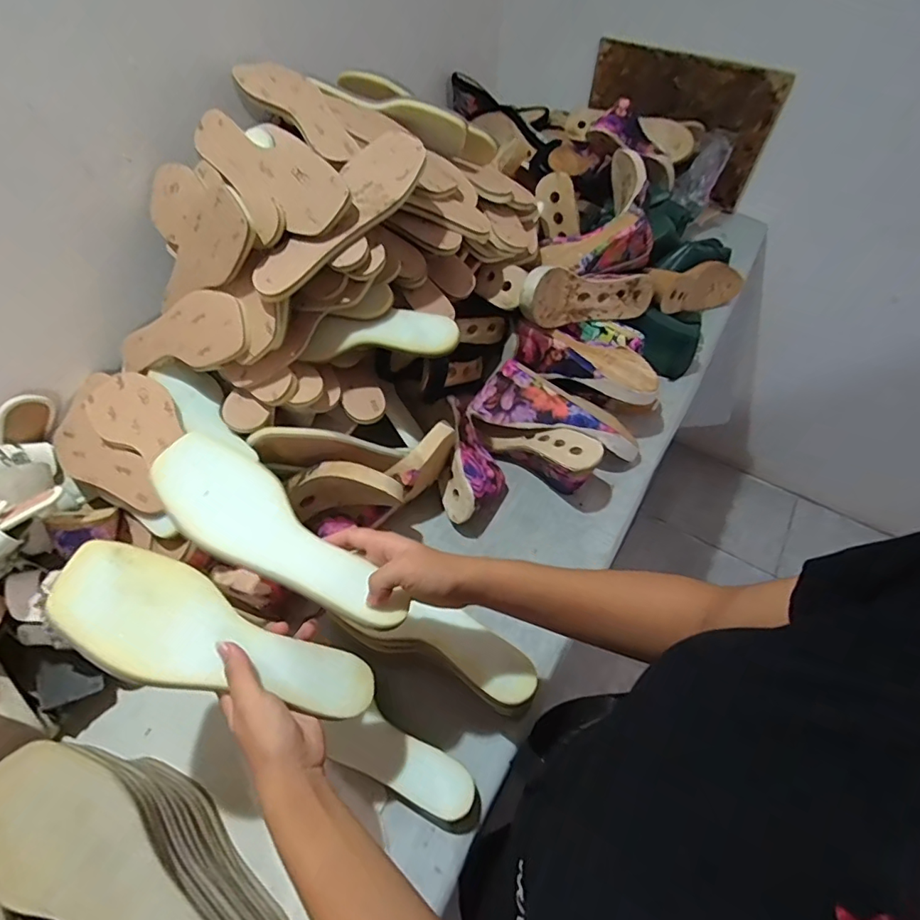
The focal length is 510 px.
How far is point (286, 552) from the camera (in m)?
0.397
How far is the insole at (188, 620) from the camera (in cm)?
38.4
